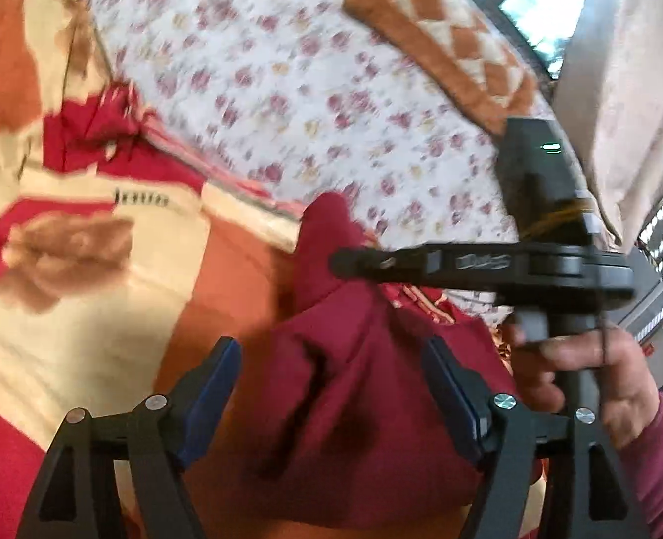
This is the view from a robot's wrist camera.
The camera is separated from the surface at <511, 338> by 14.0 cm.
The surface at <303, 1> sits 31.9 cm from the camera.
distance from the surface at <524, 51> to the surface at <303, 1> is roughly 84.8 cm
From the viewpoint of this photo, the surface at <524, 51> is 66.9 cm away.
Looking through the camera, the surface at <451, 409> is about 7.8 cm away.
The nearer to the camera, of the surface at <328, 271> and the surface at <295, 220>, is the surface at <328, 271>.
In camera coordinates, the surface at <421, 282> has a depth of 13.5 cm.
